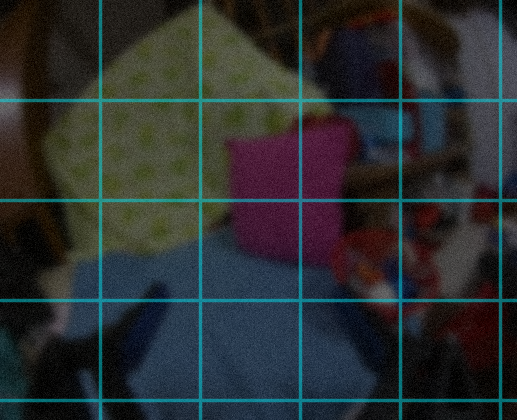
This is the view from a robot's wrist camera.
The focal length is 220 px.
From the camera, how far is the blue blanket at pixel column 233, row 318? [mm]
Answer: 450
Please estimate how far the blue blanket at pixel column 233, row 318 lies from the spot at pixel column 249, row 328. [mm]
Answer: 53
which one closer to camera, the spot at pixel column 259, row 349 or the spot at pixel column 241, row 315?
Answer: spot at pixel column 259, row 349
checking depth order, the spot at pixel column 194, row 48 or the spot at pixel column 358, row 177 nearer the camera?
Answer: spot at pixel column 358, row 177
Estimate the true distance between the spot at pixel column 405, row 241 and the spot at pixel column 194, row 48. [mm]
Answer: 1194
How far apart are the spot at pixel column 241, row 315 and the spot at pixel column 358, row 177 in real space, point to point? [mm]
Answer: 464
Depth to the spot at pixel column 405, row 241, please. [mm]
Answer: 357
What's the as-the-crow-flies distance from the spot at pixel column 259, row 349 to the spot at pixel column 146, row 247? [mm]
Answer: 752
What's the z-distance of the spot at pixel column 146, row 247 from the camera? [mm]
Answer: 892
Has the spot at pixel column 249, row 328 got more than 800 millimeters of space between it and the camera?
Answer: no
